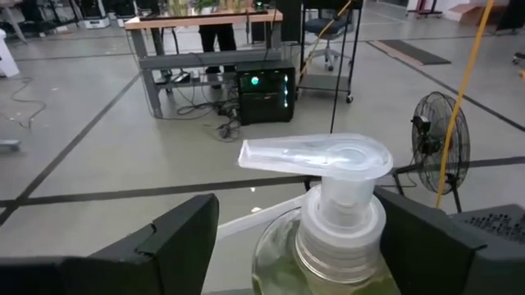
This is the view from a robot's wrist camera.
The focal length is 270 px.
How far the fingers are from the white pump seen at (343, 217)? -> approx. 0.023m
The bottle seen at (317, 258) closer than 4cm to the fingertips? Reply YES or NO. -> YES
